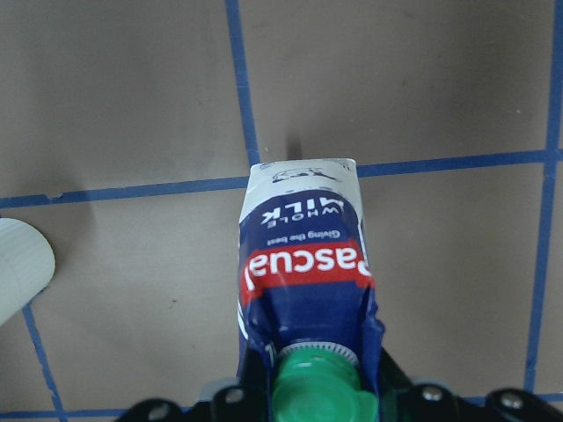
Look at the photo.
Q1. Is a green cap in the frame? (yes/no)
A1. yes

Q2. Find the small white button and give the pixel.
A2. I can't see the small white button here.

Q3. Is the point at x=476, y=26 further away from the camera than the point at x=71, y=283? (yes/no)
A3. no

